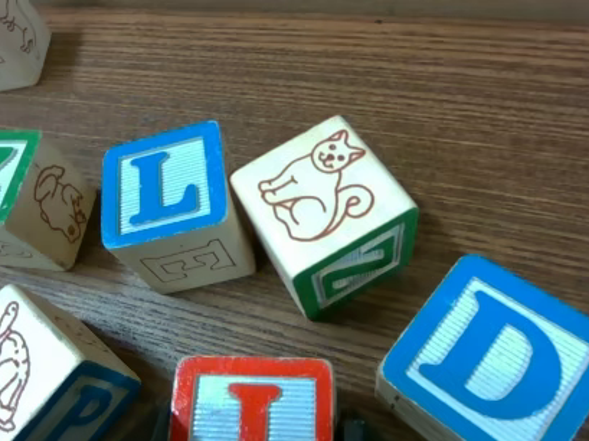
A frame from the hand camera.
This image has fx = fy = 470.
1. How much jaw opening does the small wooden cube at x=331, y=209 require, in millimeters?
31 millimeters.
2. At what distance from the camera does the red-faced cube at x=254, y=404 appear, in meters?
0.085 meters.
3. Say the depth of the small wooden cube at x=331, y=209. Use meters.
0.099 meters.
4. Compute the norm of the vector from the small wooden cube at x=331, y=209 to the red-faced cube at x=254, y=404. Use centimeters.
4.2 centimeters.
